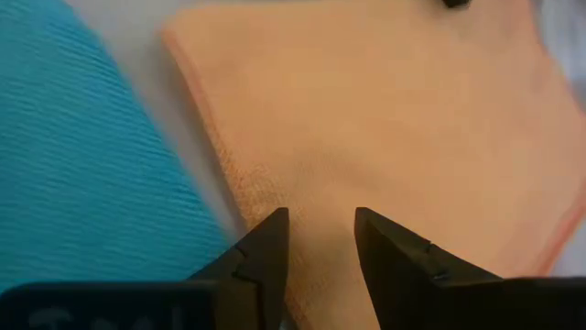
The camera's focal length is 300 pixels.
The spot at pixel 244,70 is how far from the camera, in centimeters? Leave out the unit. 13.4
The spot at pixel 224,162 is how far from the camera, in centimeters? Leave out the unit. 11.5
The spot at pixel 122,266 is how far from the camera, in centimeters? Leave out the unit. 8.9
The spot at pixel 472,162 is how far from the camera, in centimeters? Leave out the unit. 18.2
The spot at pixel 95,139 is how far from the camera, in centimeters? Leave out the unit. 9.6
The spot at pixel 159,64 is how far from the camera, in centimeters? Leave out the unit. 11.7
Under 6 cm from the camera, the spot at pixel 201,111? No.
